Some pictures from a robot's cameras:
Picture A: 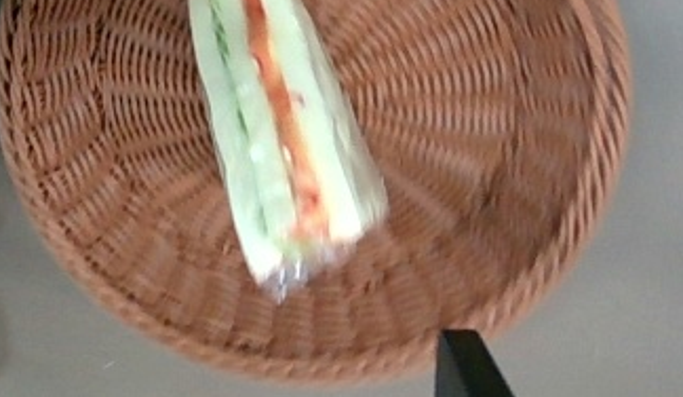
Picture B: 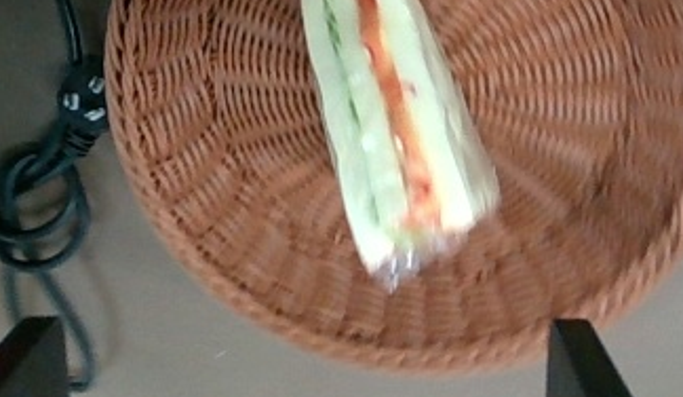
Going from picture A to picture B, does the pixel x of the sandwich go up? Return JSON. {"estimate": "yes"}
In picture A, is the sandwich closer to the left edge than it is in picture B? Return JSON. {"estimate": "yes"}
